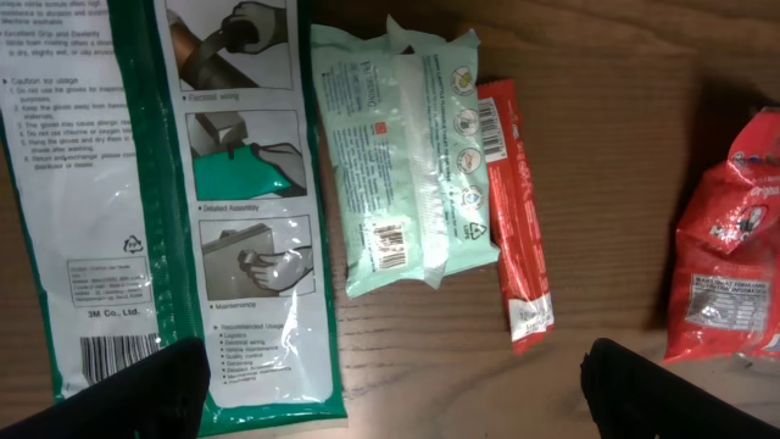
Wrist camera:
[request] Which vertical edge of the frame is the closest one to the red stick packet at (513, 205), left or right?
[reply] right
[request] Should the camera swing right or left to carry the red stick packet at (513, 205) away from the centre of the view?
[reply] left
